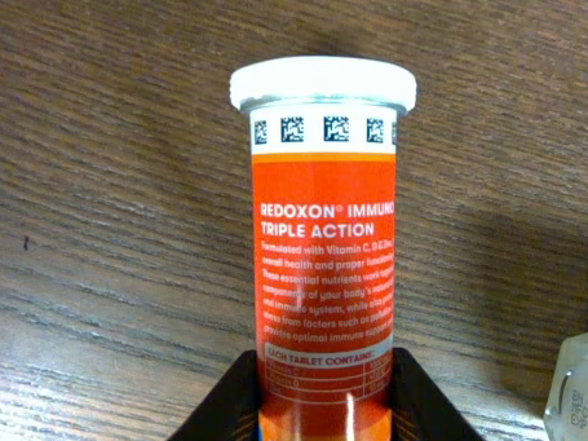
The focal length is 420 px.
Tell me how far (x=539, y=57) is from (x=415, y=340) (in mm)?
76

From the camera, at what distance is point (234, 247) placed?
4.11 inches

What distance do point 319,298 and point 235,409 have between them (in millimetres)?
22

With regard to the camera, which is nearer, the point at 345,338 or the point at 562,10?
the point at 345,338

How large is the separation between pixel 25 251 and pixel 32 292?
1.0 centimetres

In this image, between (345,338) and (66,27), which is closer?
(345,338)

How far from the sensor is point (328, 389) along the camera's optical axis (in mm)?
74

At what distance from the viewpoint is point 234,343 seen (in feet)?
0.348

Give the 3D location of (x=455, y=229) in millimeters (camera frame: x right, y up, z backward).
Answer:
(40, -2, -101)

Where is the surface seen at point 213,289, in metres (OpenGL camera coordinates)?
(-0.019, -0.017, -0.106)

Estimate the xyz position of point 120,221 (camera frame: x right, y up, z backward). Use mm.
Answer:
(-42, 0, -106)

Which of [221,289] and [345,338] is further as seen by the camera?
[221,289]

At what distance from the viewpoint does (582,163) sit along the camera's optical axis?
9.8 cm

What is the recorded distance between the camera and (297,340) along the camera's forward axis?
7.5 centimetres

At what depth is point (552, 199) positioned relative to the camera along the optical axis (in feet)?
0.325

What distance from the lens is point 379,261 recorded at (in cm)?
7.6

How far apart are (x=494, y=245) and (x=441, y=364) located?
33 mm

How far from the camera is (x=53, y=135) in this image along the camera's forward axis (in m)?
0.105

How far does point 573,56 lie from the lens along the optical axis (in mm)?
97

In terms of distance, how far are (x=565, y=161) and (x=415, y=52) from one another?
1.81 inches

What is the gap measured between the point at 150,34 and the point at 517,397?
0.128 metres
